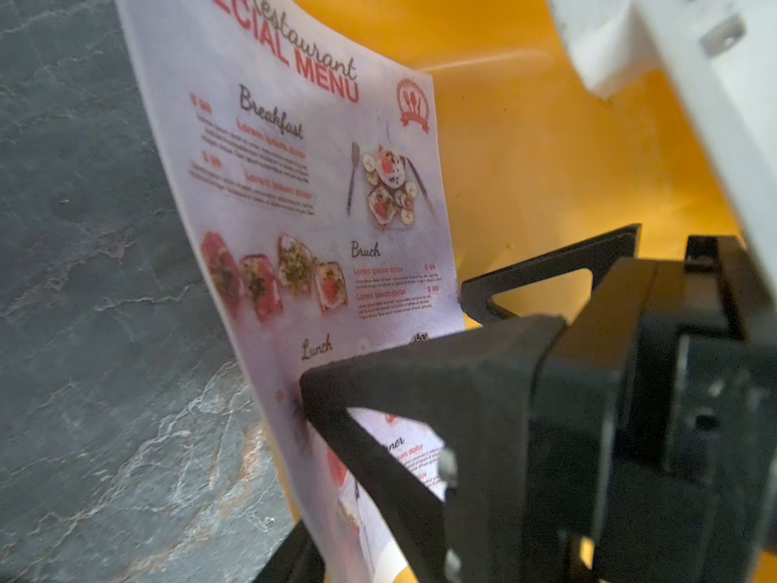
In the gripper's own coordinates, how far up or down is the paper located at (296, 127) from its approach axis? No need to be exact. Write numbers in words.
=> nine centimetres up
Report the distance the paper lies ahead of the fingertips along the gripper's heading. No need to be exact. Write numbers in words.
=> seven centimetres
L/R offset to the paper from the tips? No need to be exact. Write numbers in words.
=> four centimetres left
